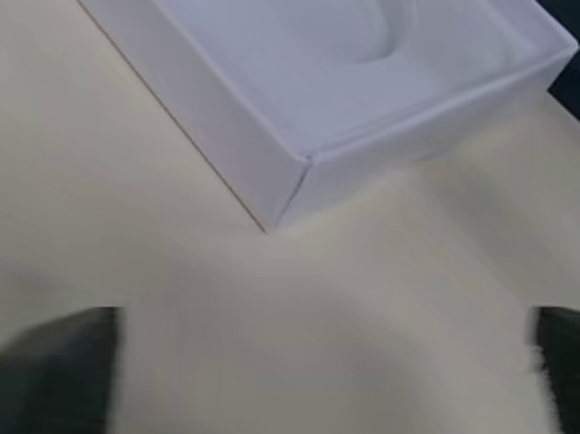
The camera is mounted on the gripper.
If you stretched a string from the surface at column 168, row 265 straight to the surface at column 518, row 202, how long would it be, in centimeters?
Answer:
roughly 8.5 cm
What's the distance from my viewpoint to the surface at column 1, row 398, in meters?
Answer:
Looks like 0.076 m.
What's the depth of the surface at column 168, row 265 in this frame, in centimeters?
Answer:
14.4 cm or so.
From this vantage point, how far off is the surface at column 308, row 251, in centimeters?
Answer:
Depth: 15.6 cm.
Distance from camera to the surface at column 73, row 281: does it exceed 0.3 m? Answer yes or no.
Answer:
no
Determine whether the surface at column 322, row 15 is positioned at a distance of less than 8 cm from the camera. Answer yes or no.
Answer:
no
